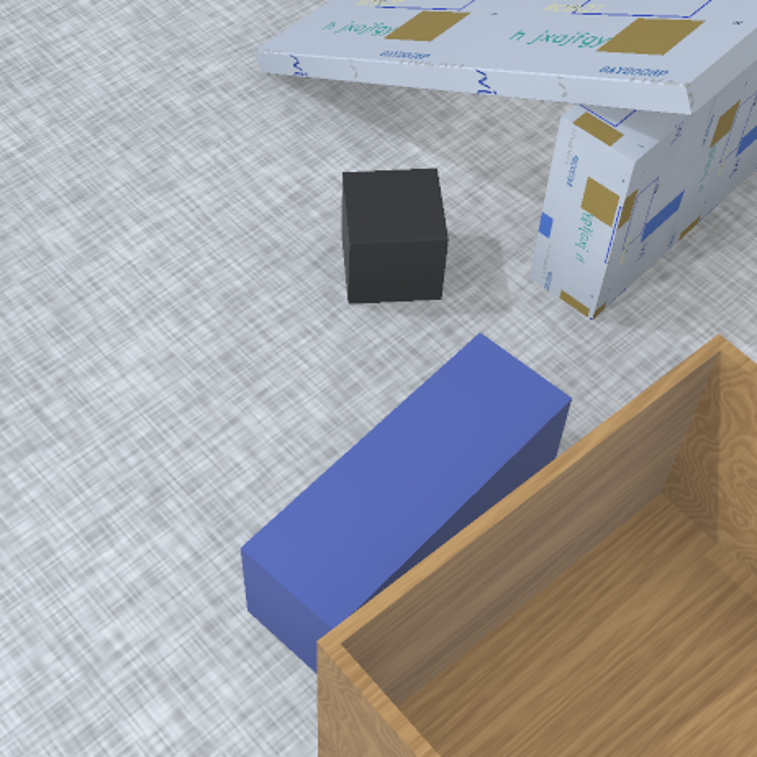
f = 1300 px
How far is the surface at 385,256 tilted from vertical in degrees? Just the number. 0
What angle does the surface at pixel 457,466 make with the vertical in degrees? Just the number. 90
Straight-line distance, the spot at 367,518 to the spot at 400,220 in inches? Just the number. 5.0
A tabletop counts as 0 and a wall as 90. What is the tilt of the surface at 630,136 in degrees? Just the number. 0
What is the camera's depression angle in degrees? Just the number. 55
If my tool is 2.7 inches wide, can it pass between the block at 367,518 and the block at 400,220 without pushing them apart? no
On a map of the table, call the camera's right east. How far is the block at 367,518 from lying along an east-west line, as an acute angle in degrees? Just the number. 48
